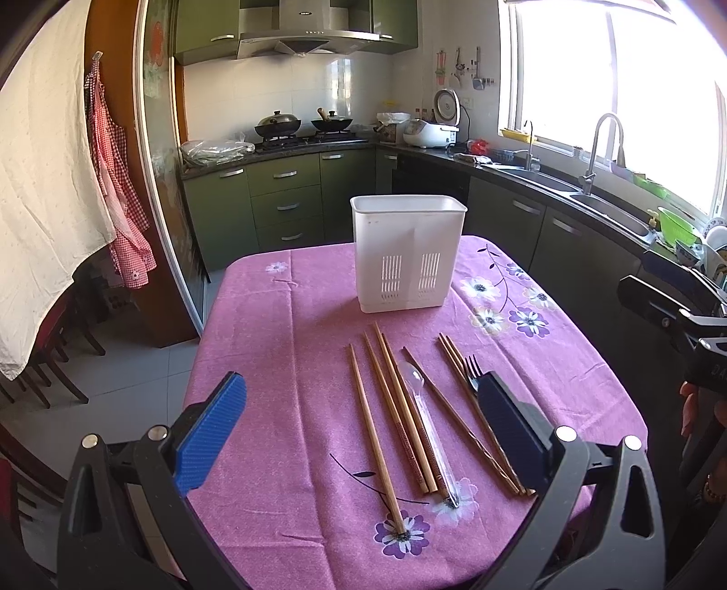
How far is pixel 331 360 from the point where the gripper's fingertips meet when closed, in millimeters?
217

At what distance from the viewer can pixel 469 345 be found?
35.3cm

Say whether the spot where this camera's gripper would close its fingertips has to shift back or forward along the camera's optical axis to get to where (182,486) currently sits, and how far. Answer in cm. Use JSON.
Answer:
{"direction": "back", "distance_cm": 7.7}

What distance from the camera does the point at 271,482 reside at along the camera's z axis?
21.2 centimetres

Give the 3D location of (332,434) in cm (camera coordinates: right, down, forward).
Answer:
(-2.9, 13.9, 25.8)

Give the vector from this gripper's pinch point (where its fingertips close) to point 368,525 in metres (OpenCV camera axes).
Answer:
(0.007, 0.162, 0.052)

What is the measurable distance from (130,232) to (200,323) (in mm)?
602

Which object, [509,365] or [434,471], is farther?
[509,365]

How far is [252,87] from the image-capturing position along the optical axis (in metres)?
1.53

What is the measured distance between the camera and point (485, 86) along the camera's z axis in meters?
1.27

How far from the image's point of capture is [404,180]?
5.015ft

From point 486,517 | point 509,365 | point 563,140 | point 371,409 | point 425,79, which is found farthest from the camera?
point 425,79

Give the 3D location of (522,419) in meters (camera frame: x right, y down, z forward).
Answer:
(0.052, 0.039, 0.073)

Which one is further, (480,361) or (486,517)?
(480,361)

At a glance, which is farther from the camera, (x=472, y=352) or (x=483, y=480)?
(x=472, y=352)

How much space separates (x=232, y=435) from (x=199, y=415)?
22.2cm

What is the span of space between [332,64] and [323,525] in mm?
2564

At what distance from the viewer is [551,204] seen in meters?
0.76

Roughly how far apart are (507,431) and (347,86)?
2.50m

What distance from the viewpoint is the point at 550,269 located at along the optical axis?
84.9cm

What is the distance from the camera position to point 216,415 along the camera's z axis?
0.270ft

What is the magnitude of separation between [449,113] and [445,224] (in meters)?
1.59

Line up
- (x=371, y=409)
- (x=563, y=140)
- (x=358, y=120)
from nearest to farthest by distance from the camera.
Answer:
(x=371, y=409), (x=563, y=140), (x=358, y=120)

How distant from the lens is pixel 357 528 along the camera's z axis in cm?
17.9

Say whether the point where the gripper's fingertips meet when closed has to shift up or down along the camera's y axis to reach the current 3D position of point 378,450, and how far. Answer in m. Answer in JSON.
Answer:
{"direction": "down", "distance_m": 0.113}

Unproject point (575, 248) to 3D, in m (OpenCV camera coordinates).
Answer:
(0.716, -0.165, 0.718)

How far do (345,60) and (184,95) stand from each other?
1300 millimetres
